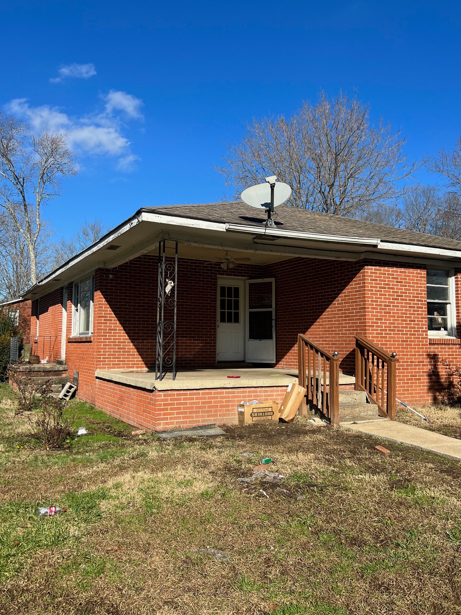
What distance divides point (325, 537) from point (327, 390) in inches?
172

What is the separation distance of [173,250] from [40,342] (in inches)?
389

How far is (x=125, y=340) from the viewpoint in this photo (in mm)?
10427

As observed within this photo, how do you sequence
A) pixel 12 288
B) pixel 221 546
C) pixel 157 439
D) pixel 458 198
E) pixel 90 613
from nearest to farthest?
pixel 90 613, pixel 221 546, pixel 157 439, pixel 458 198, pixel 12 288

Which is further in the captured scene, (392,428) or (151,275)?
(151,275)

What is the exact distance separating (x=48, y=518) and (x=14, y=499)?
642 millimetres

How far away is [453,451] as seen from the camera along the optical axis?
6007mm

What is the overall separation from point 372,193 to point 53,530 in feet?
75.0

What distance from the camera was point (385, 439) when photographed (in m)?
6.68

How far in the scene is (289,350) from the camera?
445 inches

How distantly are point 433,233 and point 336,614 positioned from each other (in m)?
33.0

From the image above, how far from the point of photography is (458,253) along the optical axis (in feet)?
32.0

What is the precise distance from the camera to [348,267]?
9.55 m

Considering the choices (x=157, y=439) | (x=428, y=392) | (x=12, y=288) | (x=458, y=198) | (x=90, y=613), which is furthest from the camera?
(x=12, y=288)

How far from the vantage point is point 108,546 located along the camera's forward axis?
141 inches

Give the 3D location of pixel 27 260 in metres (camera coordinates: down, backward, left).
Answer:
(-3.41, -35.74, 14.58)

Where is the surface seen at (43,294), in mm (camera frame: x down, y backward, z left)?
(-477, -17884, 6709)

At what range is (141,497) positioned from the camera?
4.53 m

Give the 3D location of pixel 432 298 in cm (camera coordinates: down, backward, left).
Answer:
(-20, -1023, -414)

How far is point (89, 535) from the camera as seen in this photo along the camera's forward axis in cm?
374

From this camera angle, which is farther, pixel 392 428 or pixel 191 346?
pixel 191 346

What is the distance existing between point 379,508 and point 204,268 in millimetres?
7882

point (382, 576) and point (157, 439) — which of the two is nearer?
point (382, 576)
